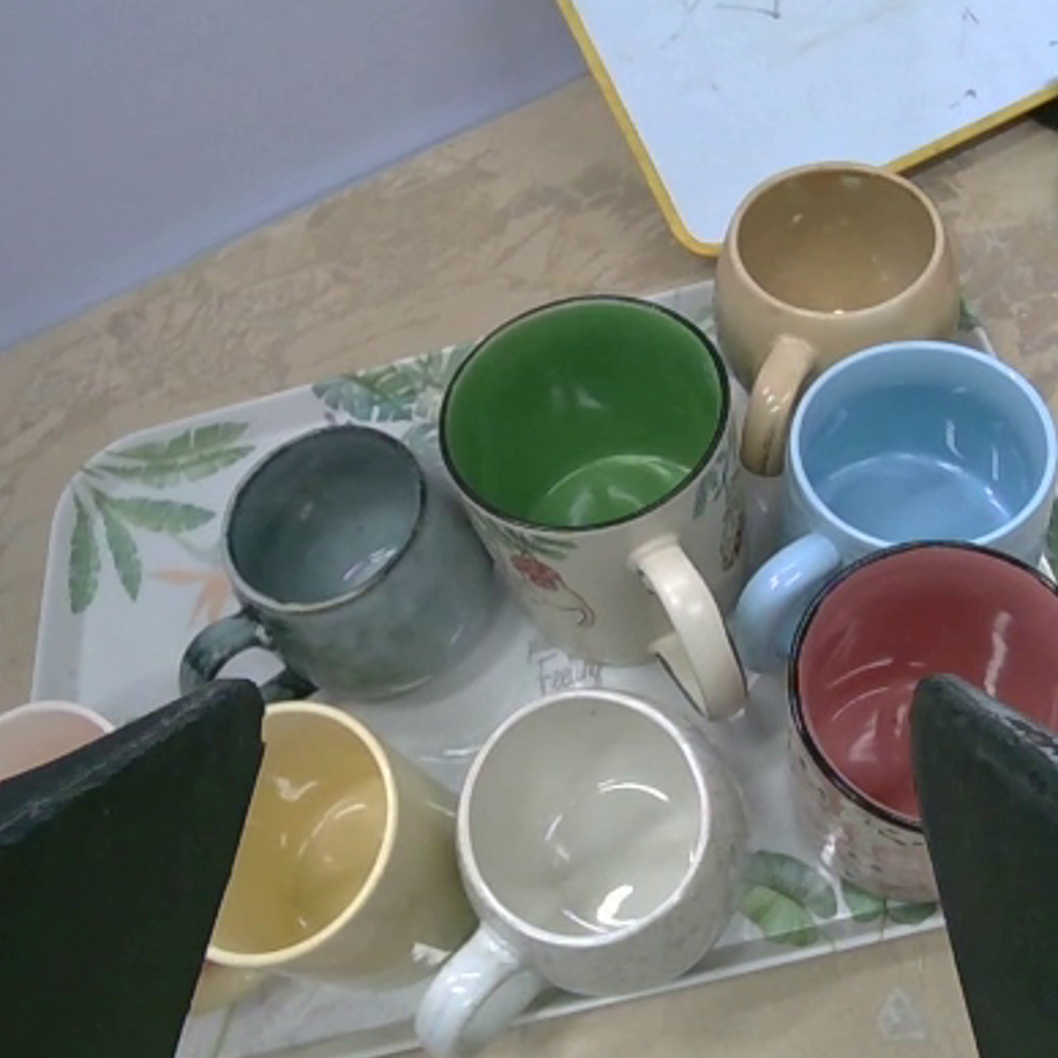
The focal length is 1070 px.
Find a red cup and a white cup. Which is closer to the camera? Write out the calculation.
Red cup: at (920, 609), depth ≈ 33.1 cm
White cup: at (601, 813), depth ≈ 40.0 cm
Depths: 33.1 < 40.0
Answer: red cup
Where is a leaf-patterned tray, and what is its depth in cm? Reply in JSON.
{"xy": [132, 563], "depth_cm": 50.5}
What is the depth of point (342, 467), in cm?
42.2
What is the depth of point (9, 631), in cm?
50.4
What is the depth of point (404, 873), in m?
0.329
